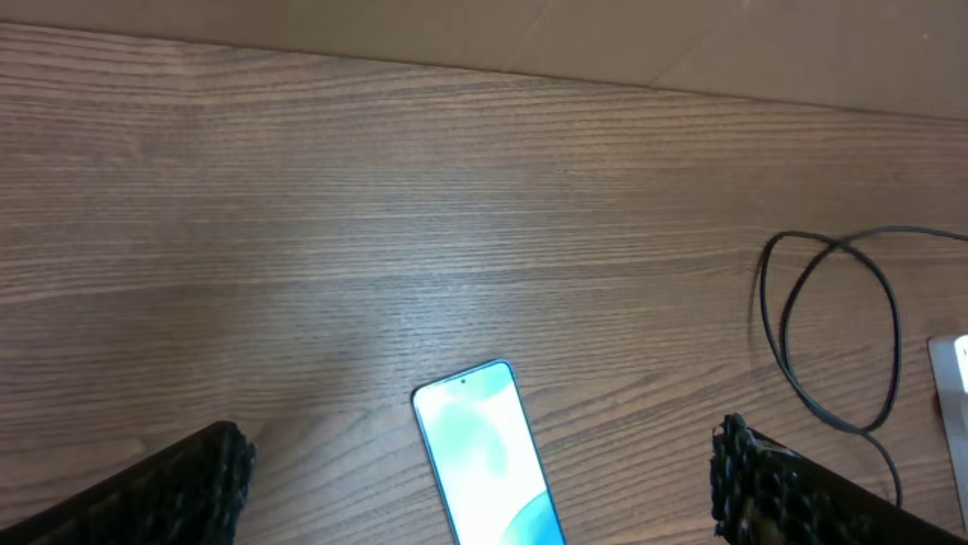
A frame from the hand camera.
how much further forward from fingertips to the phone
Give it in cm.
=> ~18.5 cm.
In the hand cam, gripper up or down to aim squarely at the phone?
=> Down.
